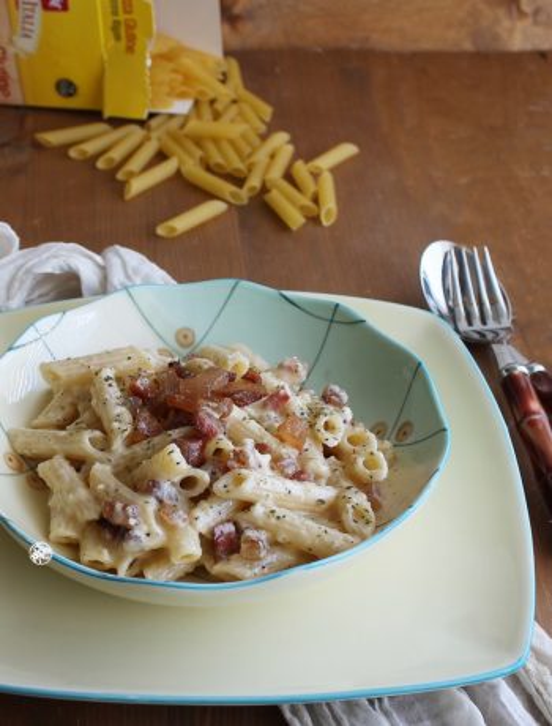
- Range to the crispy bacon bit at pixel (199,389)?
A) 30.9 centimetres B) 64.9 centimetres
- B) 64.9 centimetres
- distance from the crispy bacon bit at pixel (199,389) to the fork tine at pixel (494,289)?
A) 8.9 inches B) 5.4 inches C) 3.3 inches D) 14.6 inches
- A) 8.9 inches
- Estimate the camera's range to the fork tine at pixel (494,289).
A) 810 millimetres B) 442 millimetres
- A) 810 millimetres
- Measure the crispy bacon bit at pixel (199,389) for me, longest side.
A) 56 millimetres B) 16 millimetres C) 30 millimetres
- C) 30 millimetres
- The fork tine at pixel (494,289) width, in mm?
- 4 millimetres
